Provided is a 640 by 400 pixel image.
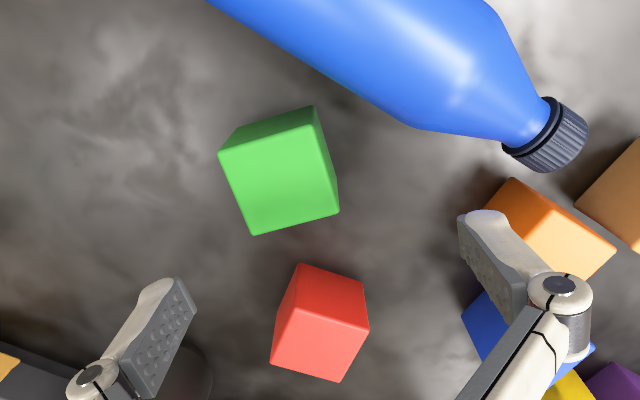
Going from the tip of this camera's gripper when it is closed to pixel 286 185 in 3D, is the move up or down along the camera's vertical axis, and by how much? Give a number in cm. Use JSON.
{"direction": "up", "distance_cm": 2.8}

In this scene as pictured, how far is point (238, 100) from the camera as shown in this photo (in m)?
0.196

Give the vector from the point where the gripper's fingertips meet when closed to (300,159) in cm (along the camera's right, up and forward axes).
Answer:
(-0.8, 3.9, 3.5)

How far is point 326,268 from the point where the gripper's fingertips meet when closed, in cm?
11.4

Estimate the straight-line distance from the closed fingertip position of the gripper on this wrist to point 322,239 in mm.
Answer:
103

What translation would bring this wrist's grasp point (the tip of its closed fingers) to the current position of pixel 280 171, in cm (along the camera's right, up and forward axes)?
(-1.7, 3.4, 3.8)

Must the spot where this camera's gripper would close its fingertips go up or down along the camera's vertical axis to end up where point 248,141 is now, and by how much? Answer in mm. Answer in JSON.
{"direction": "up", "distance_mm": 46}

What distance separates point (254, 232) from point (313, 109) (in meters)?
0.066

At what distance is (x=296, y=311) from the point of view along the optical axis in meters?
0.199

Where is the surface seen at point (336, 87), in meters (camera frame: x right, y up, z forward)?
(0.008, 0.057, 0.193)

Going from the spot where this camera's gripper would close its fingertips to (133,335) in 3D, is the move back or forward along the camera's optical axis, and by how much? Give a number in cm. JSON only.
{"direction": "back", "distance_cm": 2.3}

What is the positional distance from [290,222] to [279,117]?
0.176ft

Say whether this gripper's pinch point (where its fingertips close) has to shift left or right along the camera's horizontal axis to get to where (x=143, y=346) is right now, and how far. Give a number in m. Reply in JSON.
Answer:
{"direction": "left", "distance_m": 0.047}

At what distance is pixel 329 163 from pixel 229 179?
0.050 metres

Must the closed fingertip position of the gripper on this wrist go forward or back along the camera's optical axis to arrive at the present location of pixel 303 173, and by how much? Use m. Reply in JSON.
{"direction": "forward", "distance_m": 0.038}

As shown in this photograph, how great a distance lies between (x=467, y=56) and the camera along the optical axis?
0.136m

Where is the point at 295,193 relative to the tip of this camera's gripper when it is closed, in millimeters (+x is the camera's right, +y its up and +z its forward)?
(-11, 24, 42)

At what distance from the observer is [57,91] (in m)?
0.195

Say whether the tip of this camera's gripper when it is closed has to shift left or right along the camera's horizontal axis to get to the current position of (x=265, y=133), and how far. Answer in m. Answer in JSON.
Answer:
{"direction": "left", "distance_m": 0.023}

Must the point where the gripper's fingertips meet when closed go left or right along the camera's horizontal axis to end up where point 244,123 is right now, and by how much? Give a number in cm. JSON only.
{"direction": "left", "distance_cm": 4.0}
